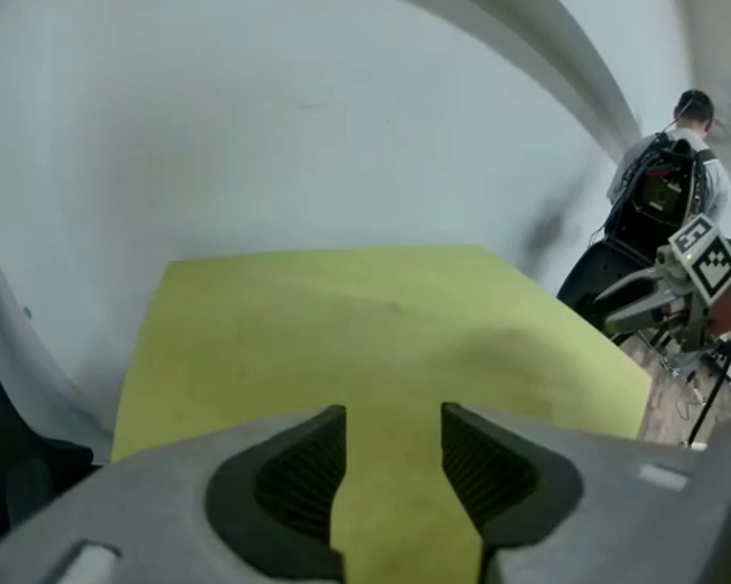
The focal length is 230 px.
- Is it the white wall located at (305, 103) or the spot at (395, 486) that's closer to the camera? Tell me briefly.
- The spot at (395, 486), I think.
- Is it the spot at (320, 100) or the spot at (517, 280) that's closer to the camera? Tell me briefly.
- The spot at (320, 100), I think.
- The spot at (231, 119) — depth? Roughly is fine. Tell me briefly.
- That's 37 cm.
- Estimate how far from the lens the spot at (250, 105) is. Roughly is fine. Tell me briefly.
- The camera is 37 cm from the spot at (250, 105).
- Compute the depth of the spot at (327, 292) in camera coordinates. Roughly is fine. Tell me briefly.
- Maybe 38 cm.
